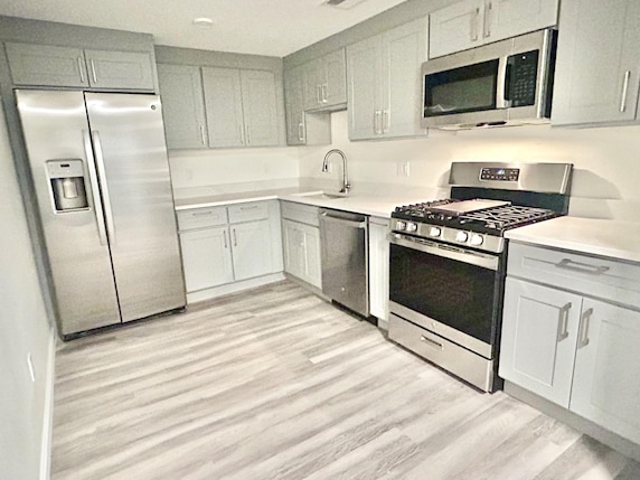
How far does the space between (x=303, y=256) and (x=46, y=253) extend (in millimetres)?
2047

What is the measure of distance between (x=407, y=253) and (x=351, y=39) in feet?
5.97

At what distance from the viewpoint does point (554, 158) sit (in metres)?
2.32

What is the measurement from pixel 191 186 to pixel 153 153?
35.9 inches

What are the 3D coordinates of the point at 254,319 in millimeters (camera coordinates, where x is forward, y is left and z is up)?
(3304, 549, -666)

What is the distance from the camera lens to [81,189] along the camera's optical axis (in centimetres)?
289

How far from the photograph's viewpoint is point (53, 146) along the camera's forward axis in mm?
2721

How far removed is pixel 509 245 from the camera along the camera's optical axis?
6.52 feet

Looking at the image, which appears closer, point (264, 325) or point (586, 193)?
point (586, 193)

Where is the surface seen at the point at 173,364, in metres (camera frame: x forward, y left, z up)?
(2.64, 0.98, -0.84)

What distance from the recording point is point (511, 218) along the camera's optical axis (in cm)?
214

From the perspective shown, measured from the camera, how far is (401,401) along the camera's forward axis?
2182 millimetres

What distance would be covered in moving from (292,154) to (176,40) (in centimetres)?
170

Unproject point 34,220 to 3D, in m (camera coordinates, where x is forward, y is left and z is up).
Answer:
(2.87, 2.11, 0.14)

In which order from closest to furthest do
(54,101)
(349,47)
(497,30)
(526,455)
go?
(526,455) < (497,30) < (54,101) < (349,47)

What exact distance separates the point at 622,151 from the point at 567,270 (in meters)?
0.77

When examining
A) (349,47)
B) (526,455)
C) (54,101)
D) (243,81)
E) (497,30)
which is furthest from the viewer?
(243,81)

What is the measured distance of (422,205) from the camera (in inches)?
104

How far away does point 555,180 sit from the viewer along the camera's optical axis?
2.26 m

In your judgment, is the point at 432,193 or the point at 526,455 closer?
the point at 526,455

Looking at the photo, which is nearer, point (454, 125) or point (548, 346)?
point (548, 346)

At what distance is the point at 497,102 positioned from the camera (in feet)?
7.10

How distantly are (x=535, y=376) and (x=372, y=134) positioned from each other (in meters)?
2.00
